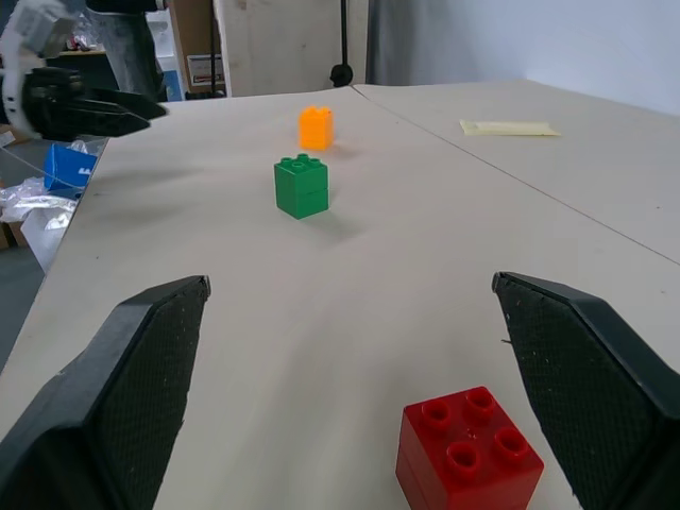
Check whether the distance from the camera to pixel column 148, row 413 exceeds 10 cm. no
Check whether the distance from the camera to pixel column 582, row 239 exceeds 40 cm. no
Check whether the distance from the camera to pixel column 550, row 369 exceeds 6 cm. yes
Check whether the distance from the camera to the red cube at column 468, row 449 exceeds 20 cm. no
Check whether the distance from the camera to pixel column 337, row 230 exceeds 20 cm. yes
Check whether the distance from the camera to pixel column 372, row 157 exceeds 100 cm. no
